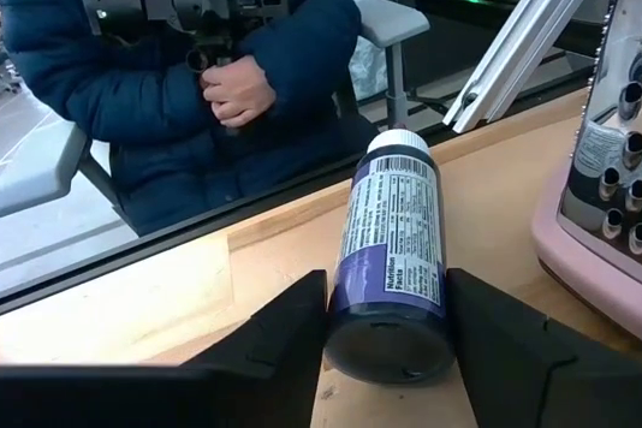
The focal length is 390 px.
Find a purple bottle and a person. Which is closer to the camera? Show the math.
Purple bottle: at (388, 255), depth ~ 10.0 cm
Person: at (182, 93), depth ~ 55.7 cm
Comparison: 10.0 < 55.7
Closer: purple bottle
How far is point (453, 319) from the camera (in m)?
0.096
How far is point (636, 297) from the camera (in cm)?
8.2
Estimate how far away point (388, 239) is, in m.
0.104
